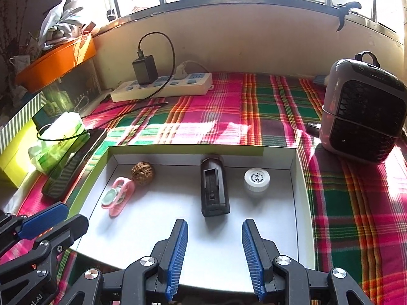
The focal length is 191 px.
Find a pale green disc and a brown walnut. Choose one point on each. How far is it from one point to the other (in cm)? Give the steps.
Pale green disc: at (109, 197), depth ≈ 18.8 cm
Brown walnut: at (143, 172), depth ≈ 21.0 cm
Offset in the image plane ≈ 4.4 cm
Depth offset = 21.0 − 18.8 = 2.2 cm
Distance = √(offset in the image plane² + depth offset²) = √(4.4² + 2.2²) = 4.9 cm
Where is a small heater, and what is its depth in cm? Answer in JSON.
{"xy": [367, 114], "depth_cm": 15.7}
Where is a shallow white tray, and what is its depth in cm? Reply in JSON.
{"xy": [301, 200], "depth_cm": 16.4}
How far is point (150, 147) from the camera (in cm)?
22.0
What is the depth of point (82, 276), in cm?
6.0
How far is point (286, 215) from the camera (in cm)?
17.8
